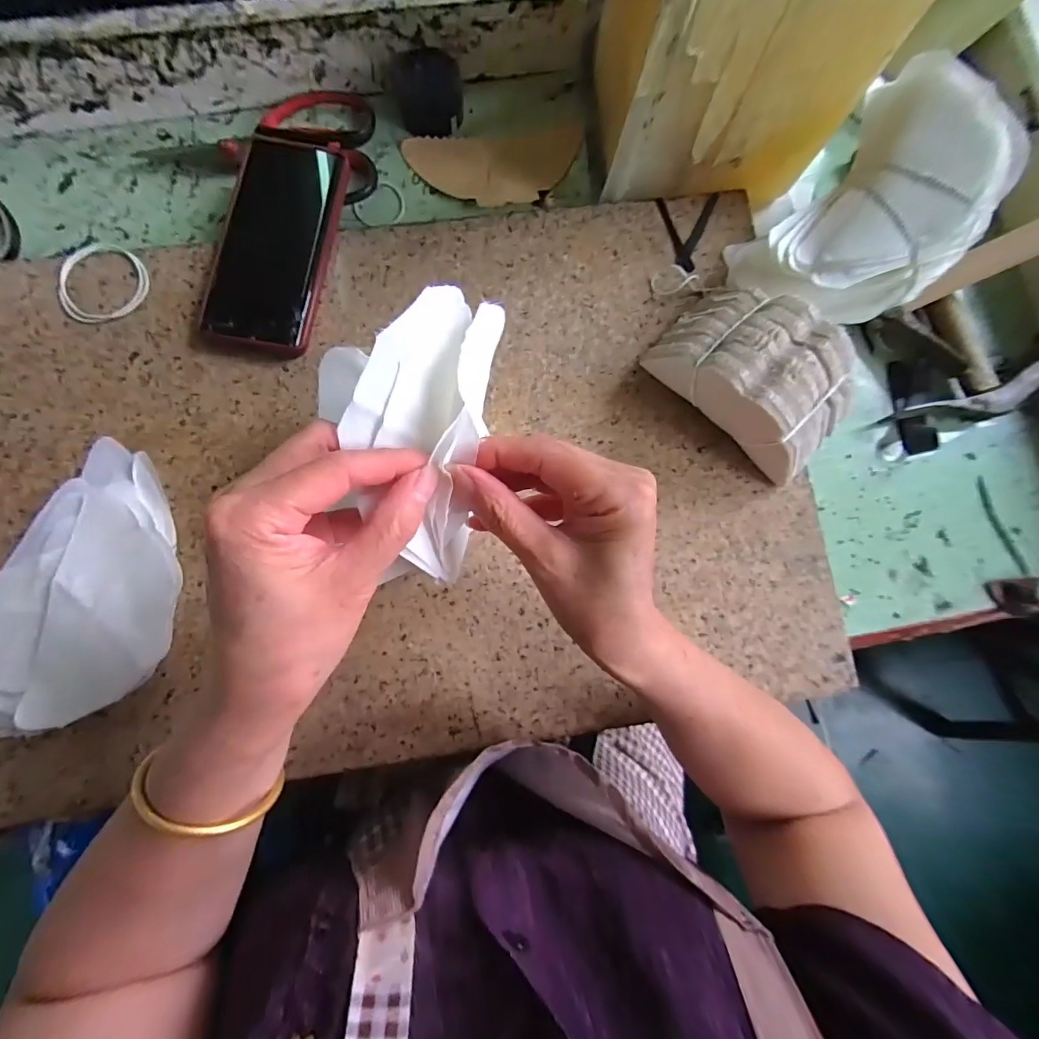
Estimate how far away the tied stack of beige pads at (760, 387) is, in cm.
31.6
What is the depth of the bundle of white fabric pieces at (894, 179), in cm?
31.9
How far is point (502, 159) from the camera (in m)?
0.386
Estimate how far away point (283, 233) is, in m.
0.338
